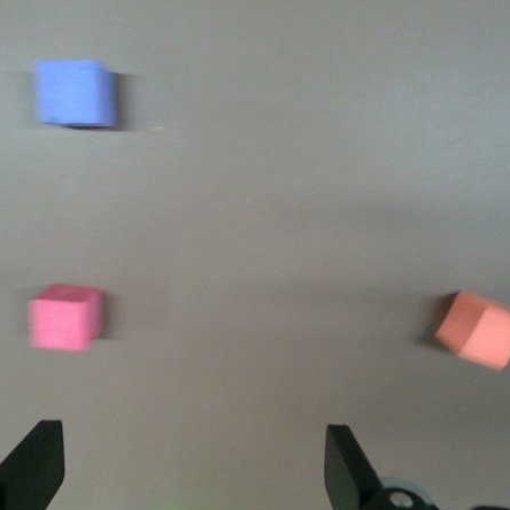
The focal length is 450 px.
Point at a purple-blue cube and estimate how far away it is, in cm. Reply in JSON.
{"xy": [75, 89], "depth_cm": 43.8}
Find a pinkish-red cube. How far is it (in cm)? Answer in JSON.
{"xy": [64, 310], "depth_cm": 50.2}
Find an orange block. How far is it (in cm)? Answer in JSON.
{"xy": [480, 330], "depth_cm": 50.0}
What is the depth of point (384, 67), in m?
0.48
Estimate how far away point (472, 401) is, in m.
0.59
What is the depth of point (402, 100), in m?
0.49
